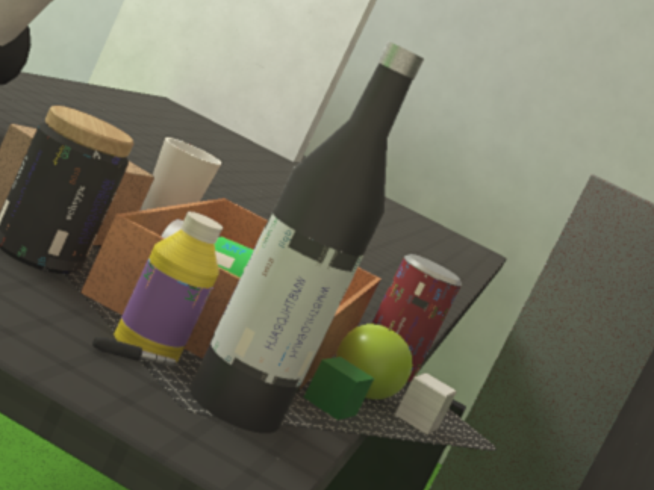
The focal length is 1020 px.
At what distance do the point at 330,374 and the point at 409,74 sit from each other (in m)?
0.278

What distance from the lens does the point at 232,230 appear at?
1157 millimetres

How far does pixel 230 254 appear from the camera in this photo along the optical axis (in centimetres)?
92.7

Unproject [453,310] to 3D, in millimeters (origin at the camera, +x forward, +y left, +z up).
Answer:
(1577, -195, -101)

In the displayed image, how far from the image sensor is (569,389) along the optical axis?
2.137 m

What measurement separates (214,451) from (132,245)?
23.3 centimetres

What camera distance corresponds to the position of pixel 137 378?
761 millimetres

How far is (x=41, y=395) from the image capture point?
2.206 feet

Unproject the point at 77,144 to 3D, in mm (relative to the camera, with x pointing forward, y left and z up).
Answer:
(864, 210, 85)

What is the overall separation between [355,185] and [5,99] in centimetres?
97.6

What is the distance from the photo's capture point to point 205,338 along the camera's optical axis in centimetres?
86.1

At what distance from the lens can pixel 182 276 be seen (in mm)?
793

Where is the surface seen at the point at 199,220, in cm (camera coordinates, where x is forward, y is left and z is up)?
(80.4, 10.0, 2.0)

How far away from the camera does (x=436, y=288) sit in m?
1.032

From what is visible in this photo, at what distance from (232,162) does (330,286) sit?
1.266 meters

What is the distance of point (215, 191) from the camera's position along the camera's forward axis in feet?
5.304

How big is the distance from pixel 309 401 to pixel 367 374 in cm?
5.7
